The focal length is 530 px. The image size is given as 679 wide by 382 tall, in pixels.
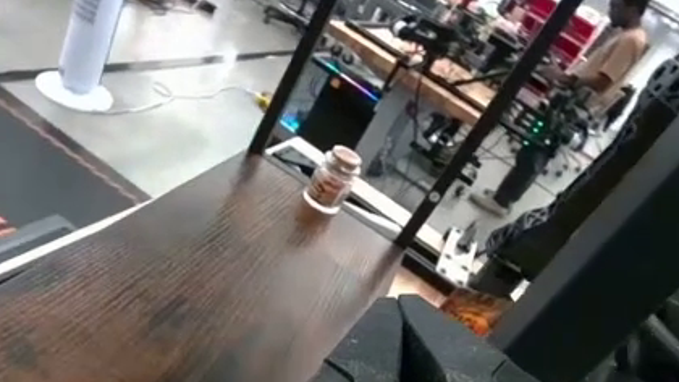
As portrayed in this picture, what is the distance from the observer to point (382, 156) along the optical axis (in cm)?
256.6

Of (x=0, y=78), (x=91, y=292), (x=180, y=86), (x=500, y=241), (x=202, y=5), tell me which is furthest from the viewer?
(x=202, y=5)

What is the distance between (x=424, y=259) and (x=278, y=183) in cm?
31.2

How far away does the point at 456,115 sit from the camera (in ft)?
6.985

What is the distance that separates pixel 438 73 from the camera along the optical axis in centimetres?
225.1

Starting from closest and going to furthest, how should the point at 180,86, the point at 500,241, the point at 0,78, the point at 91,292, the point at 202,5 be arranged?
the point at 91,292
the point at 500,241
the point at 0,78
the point at 180,86
the point at 202,5

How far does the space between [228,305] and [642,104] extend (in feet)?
1.530

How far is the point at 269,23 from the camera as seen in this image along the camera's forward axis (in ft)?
15.240

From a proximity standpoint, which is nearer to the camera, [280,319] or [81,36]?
[280,319]

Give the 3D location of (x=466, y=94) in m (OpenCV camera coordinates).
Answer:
(0.536, -0.403, 2.235)

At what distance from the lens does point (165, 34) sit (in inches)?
132.41

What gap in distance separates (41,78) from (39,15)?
0.712 metres

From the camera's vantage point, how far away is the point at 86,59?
2.205m

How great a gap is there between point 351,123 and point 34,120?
4.302ft

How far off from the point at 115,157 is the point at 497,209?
7.752 feet

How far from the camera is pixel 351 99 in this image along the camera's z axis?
2492 millimetres

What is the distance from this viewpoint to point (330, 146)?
259.5cm

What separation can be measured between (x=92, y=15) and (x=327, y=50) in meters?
1.014

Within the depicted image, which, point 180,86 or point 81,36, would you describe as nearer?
point 81,36

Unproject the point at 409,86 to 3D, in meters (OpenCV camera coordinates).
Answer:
(0.292, -0.429, 2.202)

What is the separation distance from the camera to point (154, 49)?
3.110 m

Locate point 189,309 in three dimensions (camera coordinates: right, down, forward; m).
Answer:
(-0.099, 0.079, 0.345)

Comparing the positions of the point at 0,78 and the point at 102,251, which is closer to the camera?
the point at 102,251
